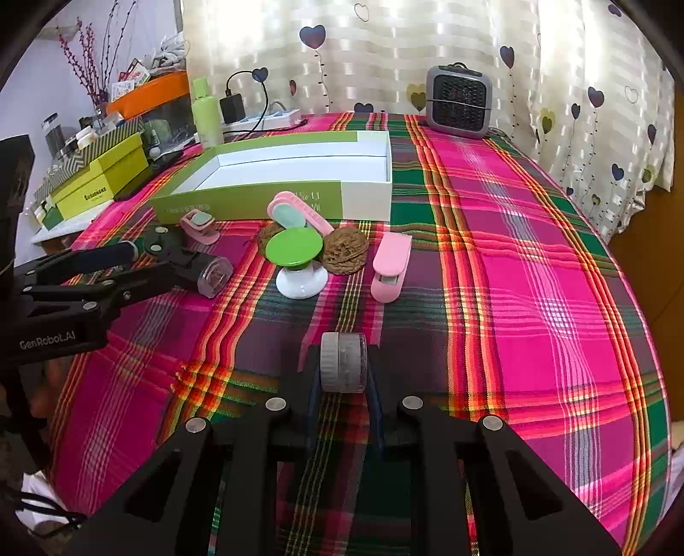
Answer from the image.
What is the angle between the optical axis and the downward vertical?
43°
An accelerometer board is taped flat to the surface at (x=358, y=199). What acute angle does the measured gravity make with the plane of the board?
0°
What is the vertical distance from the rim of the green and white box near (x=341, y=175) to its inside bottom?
3.4 cm
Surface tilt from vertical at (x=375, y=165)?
88°
